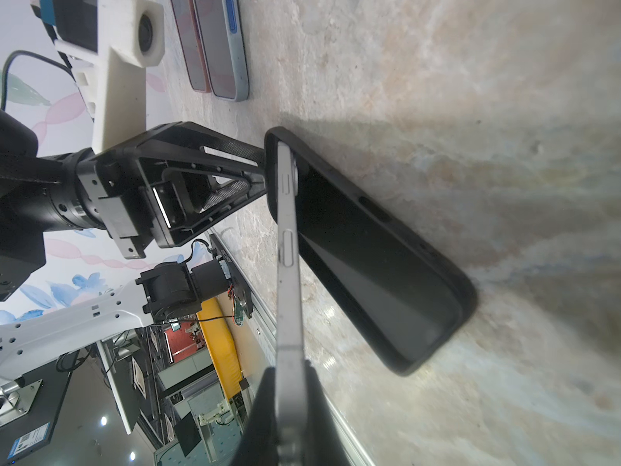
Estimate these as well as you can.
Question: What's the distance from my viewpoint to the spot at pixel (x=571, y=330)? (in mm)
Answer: 82

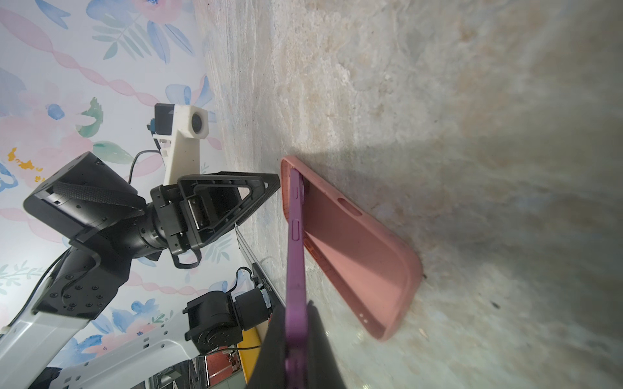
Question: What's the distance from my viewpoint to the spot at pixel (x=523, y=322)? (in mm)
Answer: 78

